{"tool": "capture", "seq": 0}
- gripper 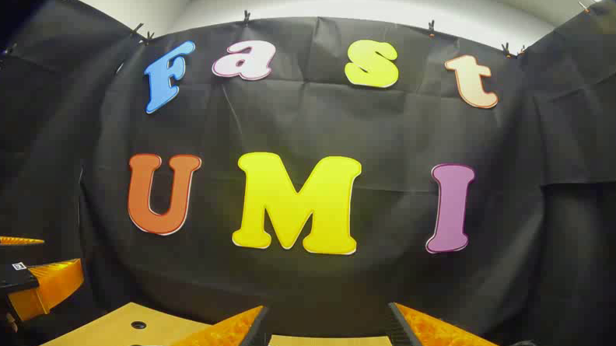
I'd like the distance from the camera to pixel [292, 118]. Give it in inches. 31.1 inches
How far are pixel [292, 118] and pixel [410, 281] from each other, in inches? 27.1 inches
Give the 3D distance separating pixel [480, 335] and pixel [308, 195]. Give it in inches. 32.8 inches
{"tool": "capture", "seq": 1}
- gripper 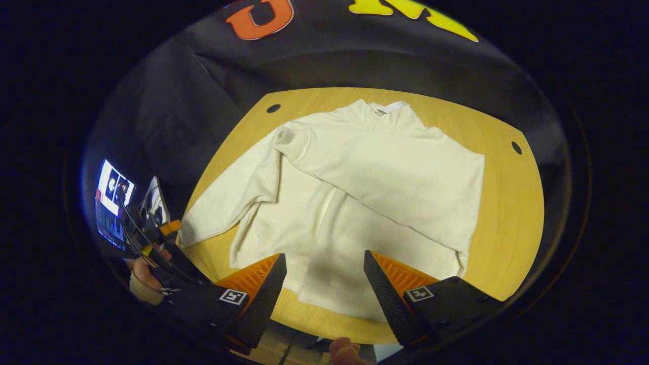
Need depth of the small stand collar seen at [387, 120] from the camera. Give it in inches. 13.8 inches
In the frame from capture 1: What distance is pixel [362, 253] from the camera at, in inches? 9.0 inches
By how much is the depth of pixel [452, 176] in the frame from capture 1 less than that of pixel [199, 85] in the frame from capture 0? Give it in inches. 21.9 inches
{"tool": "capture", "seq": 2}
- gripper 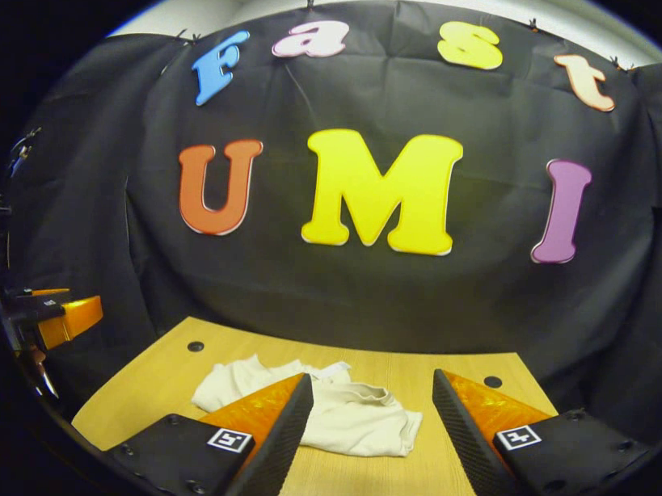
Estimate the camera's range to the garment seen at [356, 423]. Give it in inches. 15.6 inches
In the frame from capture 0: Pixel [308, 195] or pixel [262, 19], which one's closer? pixel [308, 195]
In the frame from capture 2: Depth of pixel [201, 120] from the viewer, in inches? 24.0 inches
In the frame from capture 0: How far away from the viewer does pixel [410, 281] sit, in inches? 25.1 inches
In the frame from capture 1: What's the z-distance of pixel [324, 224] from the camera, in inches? 10.0 inches
